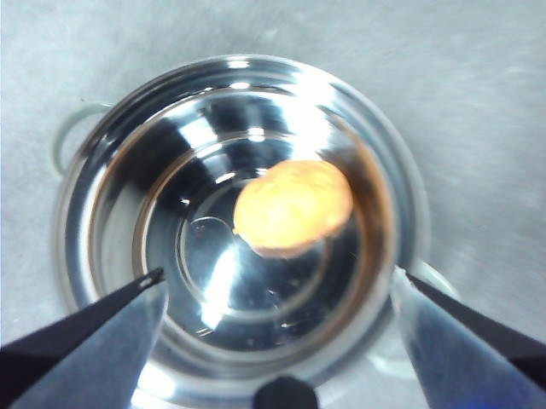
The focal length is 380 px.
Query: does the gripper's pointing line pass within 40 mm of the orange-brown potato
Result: Yes
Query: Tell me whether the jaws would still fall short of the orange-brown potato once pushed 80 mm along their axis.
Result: Yes
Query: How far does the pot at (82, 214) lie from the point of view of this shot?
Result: Approx. 256 mm
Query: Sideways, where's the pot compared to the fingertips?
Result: 130 mm left
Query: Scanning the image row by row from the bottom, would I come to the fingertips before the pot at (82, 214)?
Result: Yes
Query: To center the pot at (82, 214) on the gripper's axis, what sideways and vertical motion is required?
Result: 130 mm left and 27 mm down
